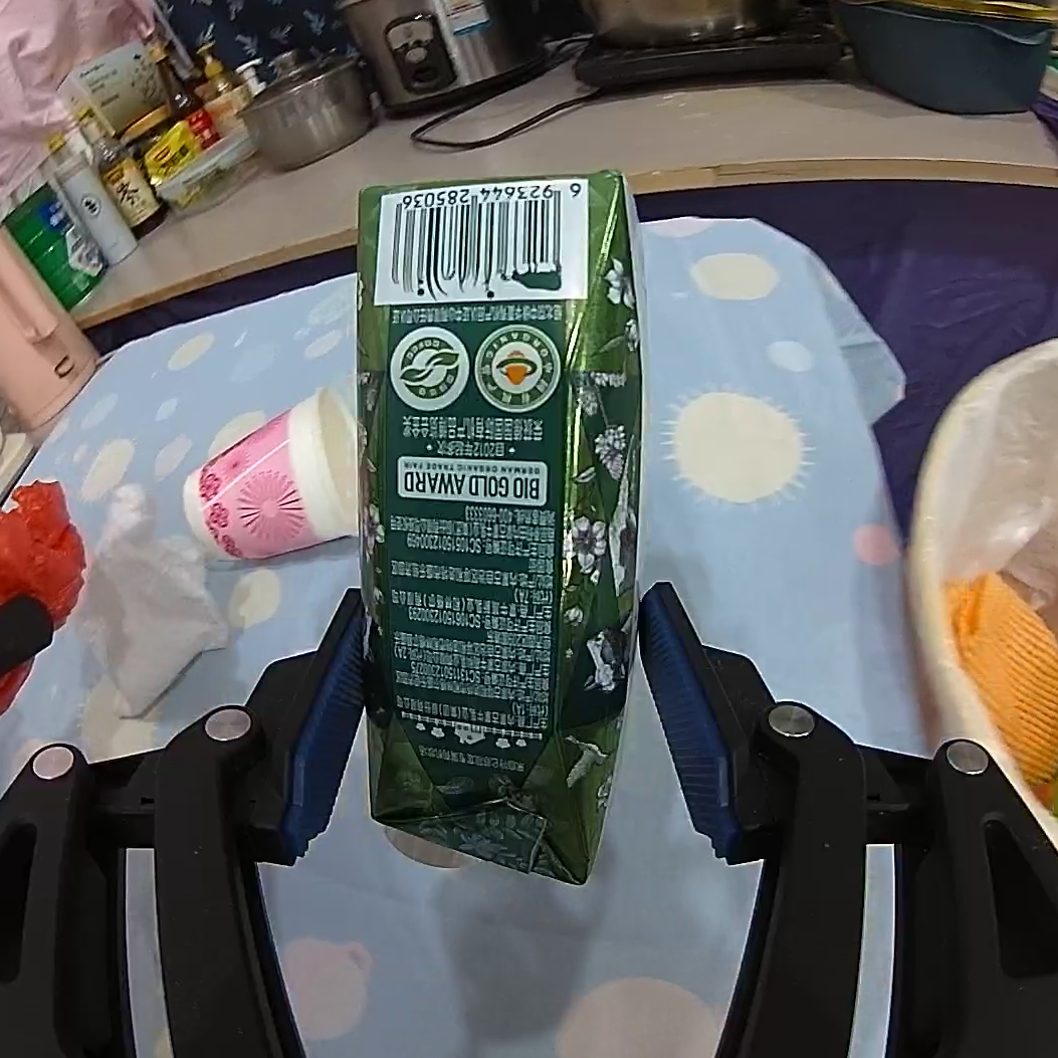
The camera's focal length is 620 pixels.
From what you can see, is the green carton at x=498, y=478 narrow enough to fit between fingers opened to 5.3 cm?
a) No
b) Yes
b
In camera terms, the target is the green carton at x=498, y=478: what left/right, up/down and forward/back move should the orange wrapper at x=1011, y=669 make to get there?
a) right by 27.1 cm / up by 11.5 cm / back by 15.1 cm
b) left by 27.1 cm / up by 11.5 cm / back by 15.1 cm
c) left by 27.1 cm / down by 11.5 cm / back by 15.1 cm
d) right by 27.1 cm / down by 11.5 cm / back by 15.1 cm
b
